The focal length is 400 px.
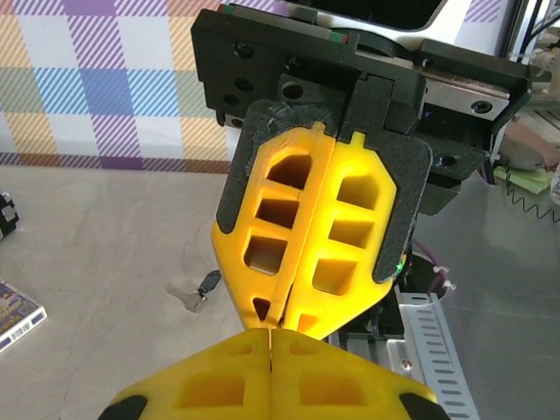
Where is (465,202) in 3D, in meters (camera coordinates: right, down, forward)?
(0.300, -0.013, 0.658)

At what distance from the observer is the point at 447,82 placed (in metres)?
0.120

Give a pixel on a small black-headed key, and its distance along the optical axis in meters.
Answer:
[199,292], 0.480 meters

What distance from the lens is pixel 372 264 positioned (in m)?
0.105

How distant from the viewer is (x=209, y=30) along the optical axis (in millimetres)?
113

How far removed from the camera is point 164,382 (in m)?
0.068

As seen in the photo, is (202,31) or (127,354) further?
(127,354)

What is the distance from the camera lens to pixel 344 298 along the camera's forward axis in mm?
104

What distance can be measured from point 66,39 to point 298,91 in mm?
729

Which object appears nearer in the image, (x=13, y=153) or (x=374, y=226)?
(x=374, y=226)

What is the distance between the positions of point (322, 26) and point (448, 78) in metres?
0.042

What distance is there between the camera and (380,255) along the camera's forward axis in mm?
104

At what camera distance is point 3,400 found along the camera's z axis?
1.205ft

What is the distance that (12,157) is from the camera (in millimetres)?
819

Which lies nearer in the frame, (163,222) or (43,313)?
(43,313)

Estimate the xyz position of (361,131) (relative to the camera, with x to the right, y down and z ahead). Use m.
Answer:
(0.022, -0.021, 0.107)

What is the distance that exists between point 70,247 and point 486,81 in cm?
56.1

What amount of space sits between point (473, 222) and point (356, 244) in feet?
1.877
